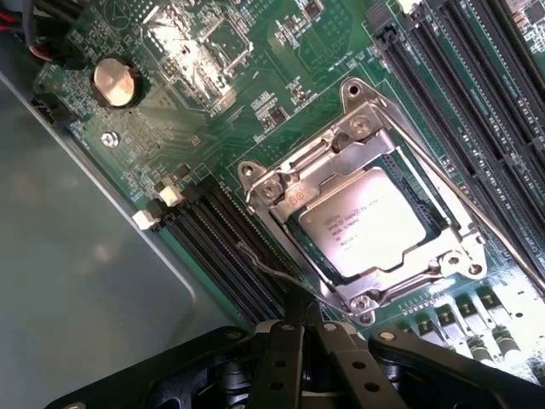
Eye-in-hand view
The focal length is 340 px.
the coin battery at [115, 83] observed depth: 0.144m.
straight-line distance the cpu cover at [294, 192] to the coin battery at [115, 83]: 0.091m.
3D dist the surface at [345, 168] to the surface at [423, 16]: 0.057m.
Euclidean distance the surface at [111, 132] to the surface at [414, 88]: 0.134m.
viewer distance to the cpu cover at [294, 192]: 0.143m.
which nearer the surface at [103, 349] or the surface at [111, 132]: The surface at [103, 349].
